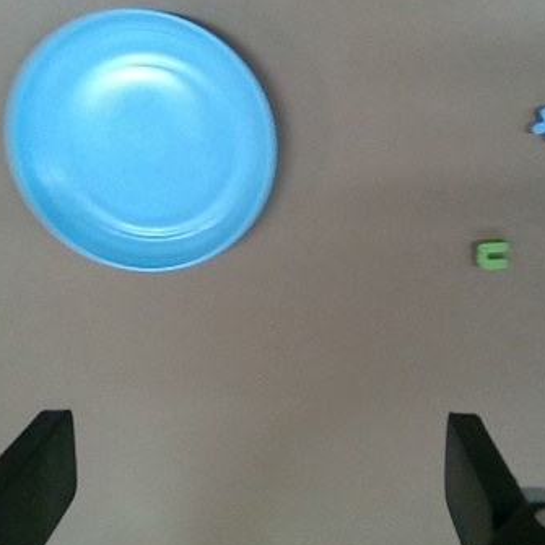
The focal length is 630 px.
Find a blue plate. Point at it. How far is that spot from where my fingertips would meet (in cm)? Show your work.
Where the fingertips would meet: at (260, 448), depth ≈ 16.4 cm
Blue plate: at (143, 139), depth ≈ 49.0 cm
Forward = object depth − fingertip depth = 49.0 − 16.4 = 32.6 cm
Right of the fingertips ≈ -11.1 cm
Down from the fingertips ≈ -11.8 cm
Distance = √(forward² + right² + down²) = √(32.6² + (-11.1)² + (-11.8)²) = 36.4 cm
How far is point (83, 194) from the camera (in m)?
0.502
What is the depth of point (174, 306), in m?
0.540
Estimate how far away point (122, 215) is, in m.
0.508
